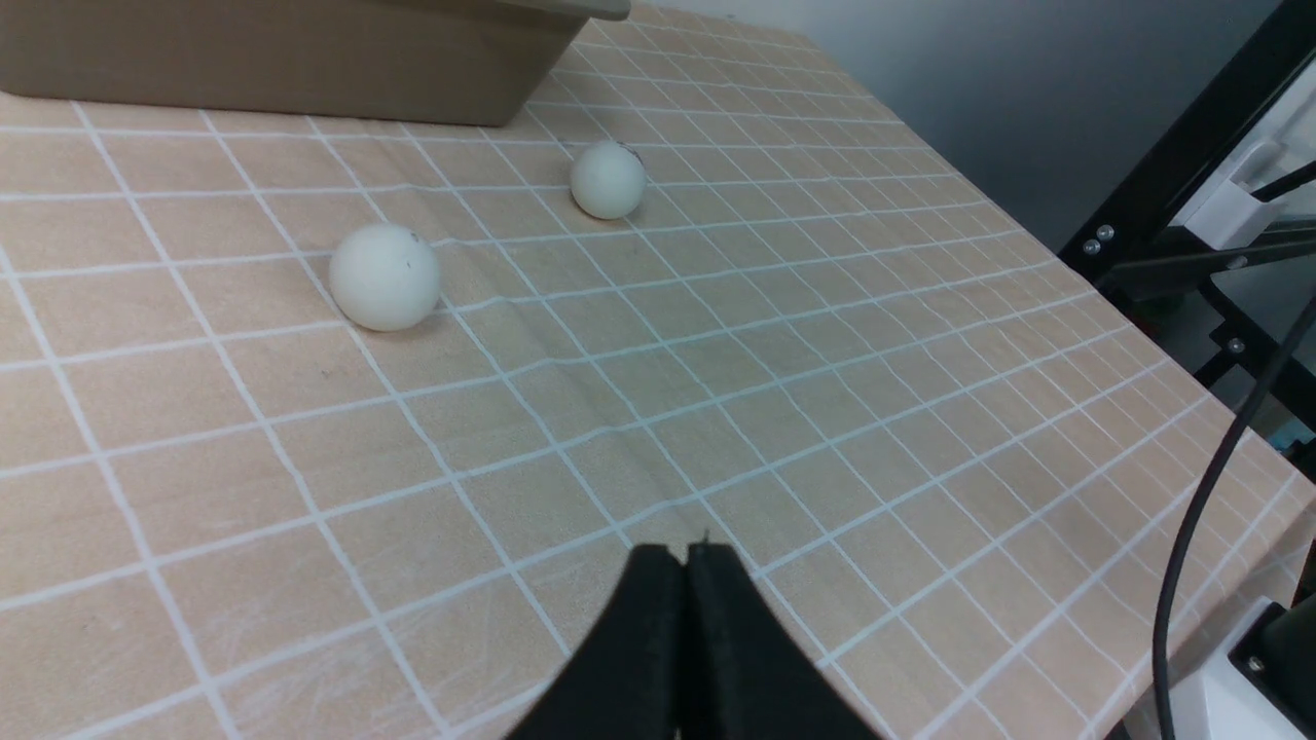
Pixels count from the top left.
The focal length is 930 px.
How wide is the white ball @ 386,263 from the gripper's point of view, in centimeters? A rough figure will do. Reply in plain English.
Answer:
The span of the white ball @ 386,263 from edge to edge is 4 cm.
